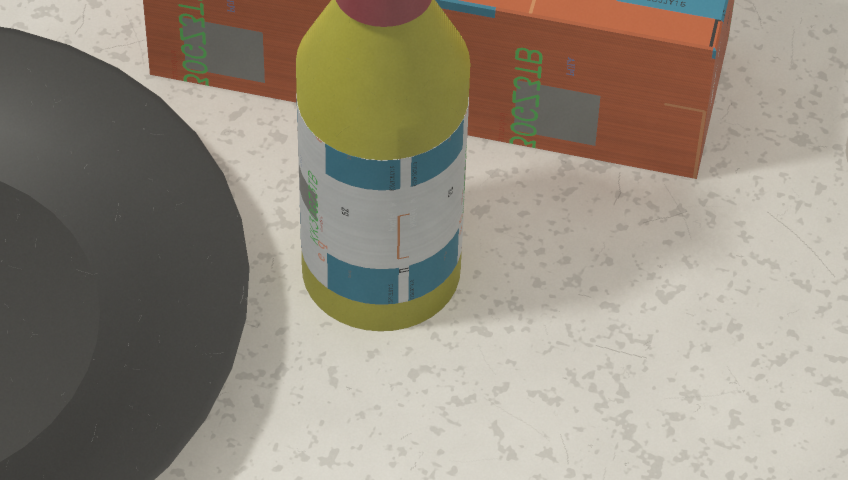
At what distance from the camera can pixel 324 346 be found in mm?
889

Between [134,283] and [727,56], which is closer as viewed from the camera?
[134,283]

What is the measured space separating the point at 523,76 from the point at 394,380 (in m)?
0.12

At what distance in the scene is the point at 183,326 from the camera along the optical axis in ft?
2.87

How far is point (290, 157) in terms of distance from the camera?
36.99 inches

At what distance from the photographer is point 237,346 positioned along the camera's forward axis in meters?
0.86

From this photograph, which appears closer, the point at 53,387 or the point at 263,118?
the point at 53,387

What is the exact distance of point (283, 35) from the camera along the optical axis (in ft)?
3.04

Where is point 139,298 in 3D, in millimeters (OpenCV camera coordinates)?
(-94, 19, 889)

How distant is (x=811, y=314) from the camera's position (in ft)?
2.96

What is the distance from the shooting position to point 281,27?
925 mm

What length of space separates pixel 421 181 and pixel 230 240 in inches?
3.25

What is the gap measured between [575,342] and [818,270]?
90mm

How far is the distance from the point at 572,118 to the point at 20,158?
191 mm

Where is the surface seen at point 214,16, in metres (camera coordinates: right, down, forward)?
(-0.073, -0.077, 0.929)

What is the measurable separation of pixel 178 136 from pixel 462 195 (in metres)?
0.11

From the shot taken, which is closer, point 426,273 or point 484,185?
point 426,273

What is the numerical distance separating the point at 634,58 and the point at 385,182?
4.42 inches

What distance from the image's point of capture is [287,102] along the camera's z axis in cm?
95.5

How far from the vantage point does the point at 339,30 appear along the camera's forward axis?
80.5 centimetres

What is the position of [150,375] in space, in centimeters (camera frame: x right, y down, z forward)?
(-8.8, 4.4, 86.5)
